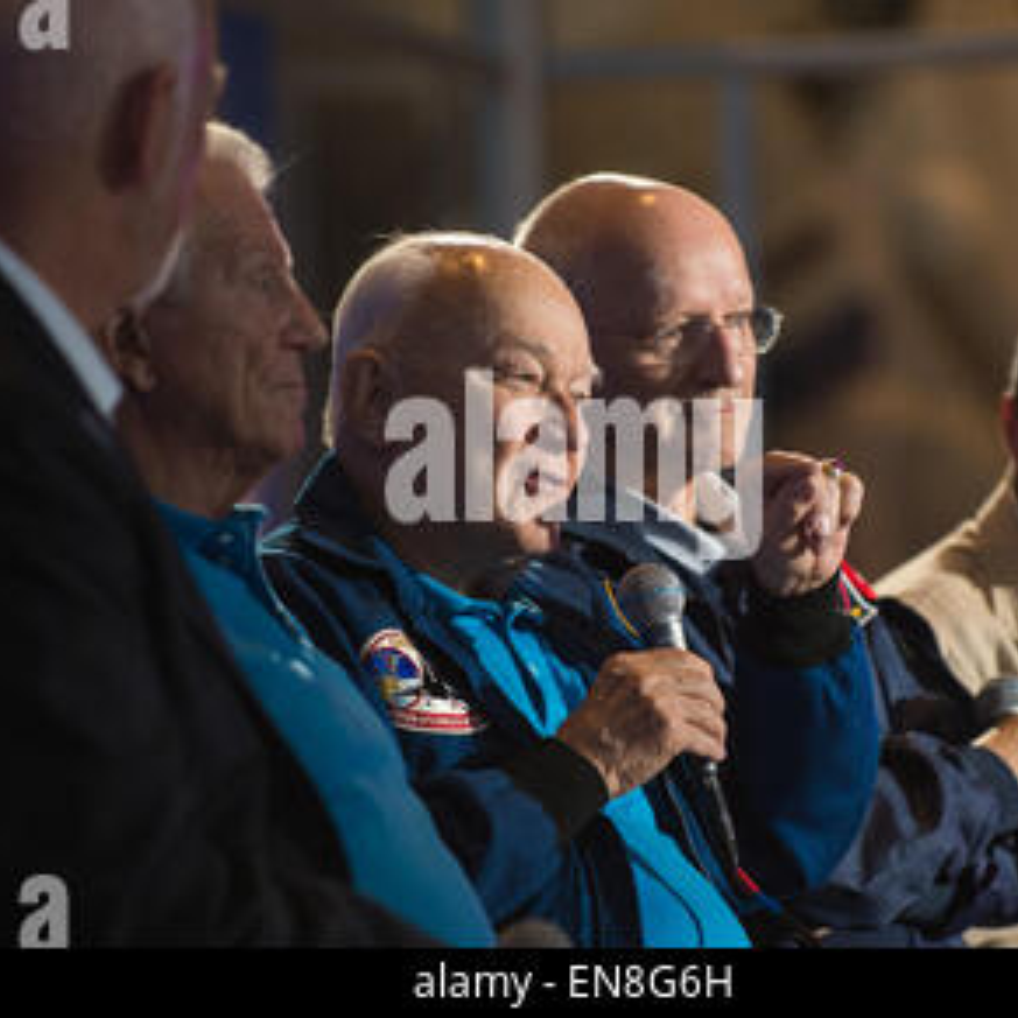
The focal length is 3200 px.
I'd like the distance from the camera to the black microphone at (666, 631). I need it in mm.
Roughly 2960 millimeters.
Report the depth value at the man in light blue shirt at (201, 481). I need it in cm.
Roughly 254.7 centimeters.
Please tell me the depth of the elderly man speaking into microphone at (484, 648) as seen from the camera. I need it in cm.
Roughly 286.5 centimeters.
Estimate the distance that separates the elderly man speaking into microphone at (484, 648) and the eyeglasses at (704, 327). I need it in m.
Roughly 0.471 meters.
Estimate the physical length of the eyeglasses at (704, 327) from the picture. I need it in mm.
Roughly 145 millimeters.
